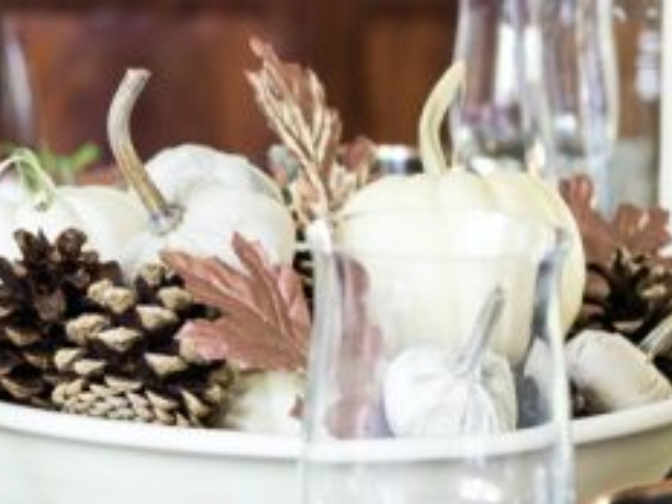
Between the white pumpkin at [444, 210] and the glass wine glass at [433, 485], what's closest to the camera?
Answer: The glass wine glass.
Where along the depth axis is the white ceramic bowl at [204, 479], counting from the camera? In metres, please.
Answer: 1.40 meters.
